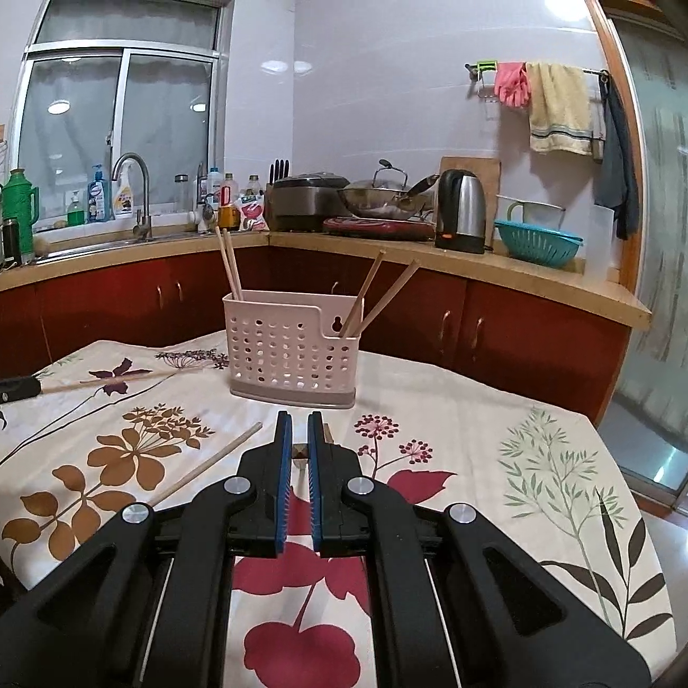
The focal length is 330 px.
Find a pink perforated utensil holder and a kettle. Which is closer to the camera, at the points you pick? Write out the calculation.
Pink perforated utensil holder: pixel (289, 354), depth ≈ 43.4 cm
Kettle: pixel (459, 230), depth ≈ 75.4 cm
Depths: 43.4 < 75.4
Answer: pink perforated utensil holder
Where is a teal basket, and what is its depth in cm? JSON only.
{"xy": [527, 242], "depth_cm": 72.3}
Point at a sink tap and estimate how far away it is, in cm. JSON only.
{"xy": [142, 230], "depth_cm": 118.8}
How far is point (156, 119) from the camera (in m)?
1.312
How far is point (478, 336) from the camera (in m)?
0.641
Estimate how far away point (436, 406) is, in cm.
45.1
